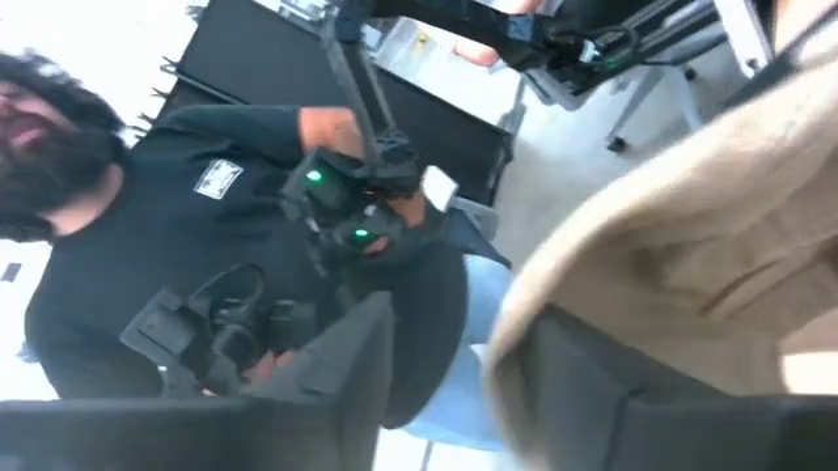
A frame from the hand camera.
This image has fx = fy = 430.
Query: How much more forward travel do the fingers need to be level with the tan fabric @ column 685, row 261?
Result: 1.9 cm
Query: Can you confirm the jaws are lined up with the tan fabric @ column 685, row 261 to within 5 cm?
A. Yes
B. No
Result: B
